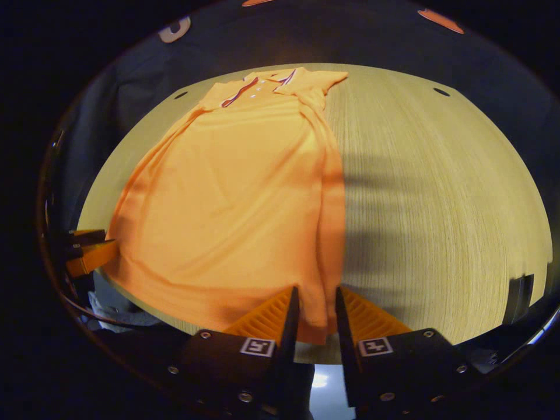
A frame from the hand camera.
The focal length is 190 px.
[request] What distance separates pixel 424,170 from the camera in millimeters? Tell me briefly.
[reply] Pixel 424,170 sits about 163mm away.
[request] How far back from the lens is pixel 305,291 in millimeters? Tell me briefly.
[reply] Its depth is about 132mm.
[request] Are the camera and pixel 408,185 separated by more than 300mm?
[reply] No.
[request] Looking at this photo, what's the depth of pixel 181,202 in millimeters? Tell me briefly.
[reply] I'd say 193mm.
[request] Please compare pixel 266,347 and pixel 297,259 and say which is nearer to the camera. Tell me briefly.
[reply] It looks like pixel 266,347 is nearer.
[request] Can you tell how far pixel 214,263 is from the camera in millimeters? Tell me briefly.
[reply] 154mm or so.
